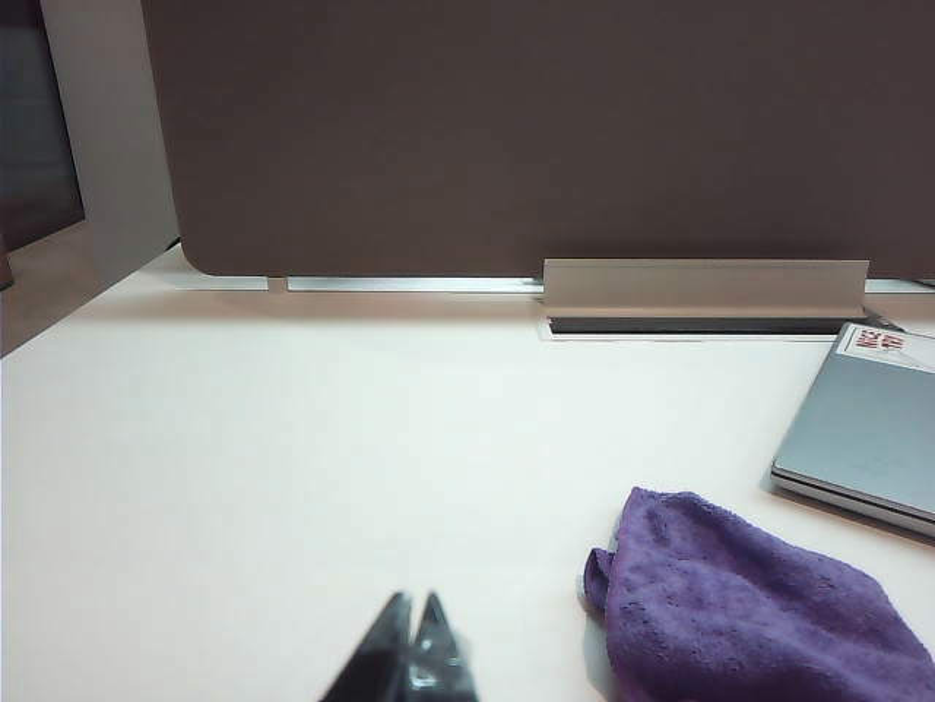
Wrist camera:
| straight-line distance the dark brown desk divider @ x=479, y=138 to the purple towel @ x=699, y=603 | 54.8 cm |
